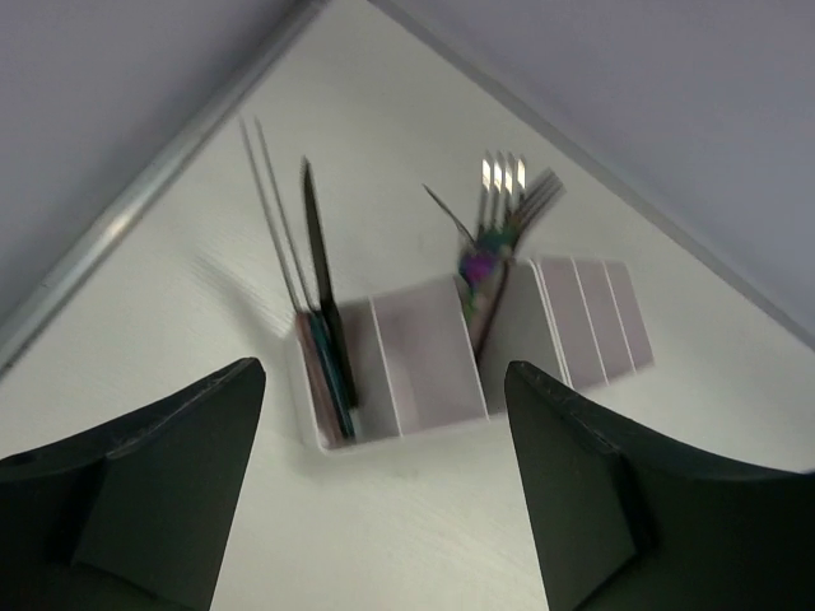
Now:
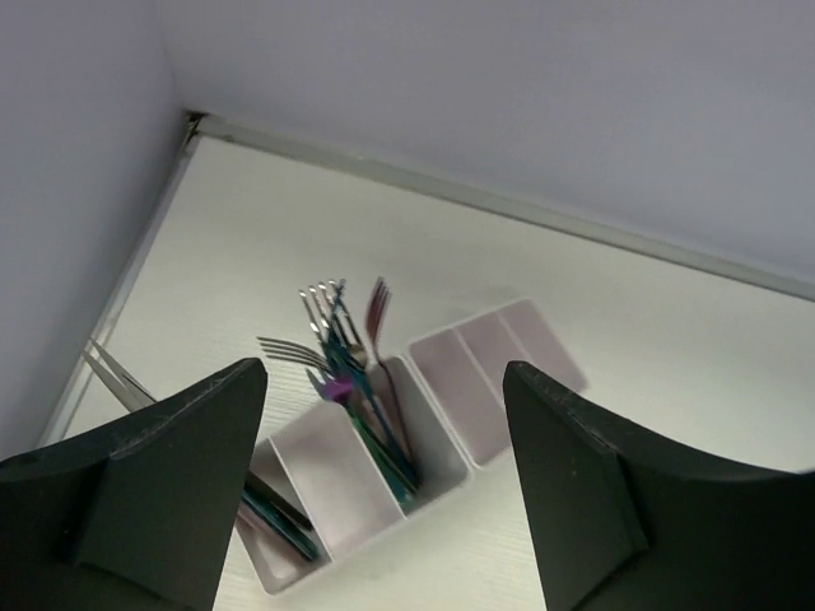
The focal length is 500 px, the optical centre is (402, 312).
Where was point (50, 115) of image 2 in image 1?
out of view
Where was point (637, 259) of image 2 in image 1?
[706, 272]
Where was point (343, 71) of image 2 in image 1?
out of view
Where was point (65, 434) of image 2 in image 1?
[128, 230]
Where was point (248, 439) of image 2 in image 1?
on the gripper
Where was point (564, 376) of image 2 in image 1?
[636, 347]
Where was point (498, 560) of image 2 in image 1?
[511, 499]
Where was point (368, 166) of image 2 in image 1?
[494, 85]
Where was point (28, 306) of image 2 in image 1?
[138, 78]
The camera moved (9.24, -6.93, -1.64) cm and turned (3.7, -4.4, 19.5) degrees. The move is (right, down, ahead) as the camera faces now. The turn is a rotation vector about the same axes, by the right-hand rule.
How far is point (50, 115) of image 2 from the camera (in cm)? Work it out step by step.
Same point in image 1: out of view, so can't triangulate
Depth ≈ 35.2 cm
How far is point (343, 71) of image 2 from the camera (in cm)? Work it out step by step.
Same point in image 1: out of view, so can't triangulate
Depth ≈ 45.8 cm
